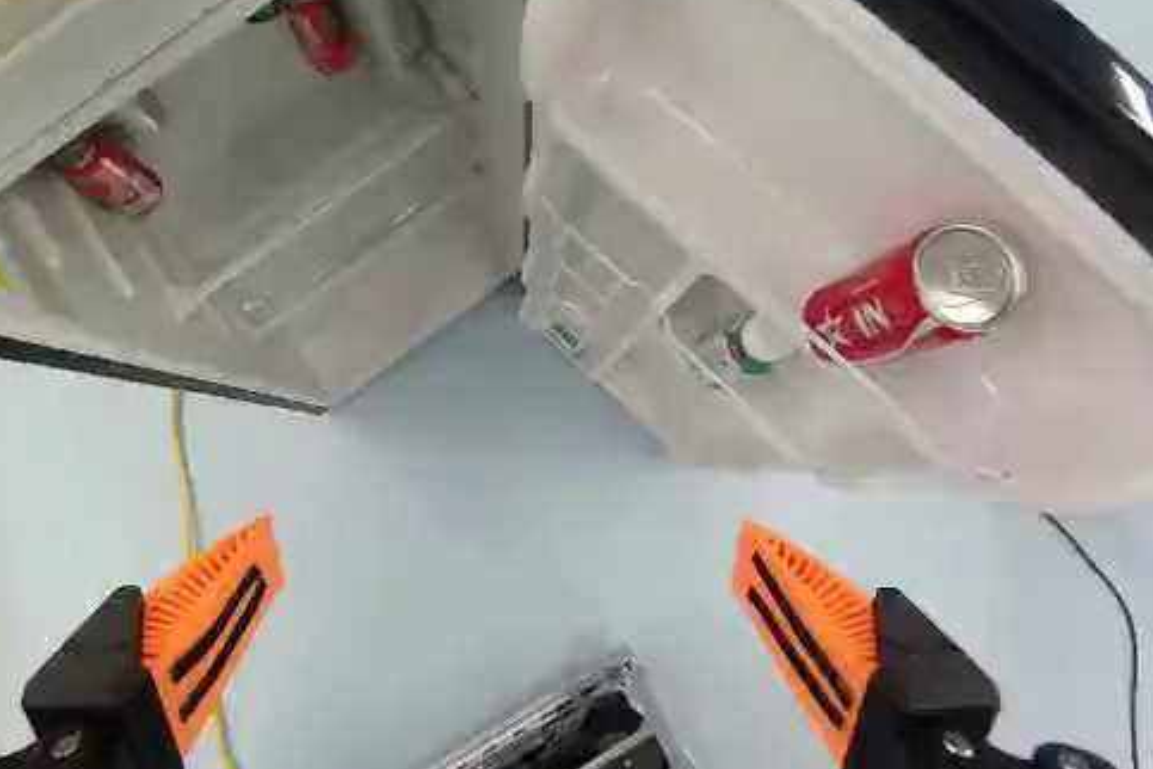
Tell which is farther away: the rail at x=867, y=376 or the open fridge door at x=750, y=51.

rail

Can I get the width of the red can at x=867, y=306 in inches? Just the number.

2.0

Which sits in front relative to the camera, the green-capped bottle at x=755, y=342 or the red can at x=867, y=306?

red can

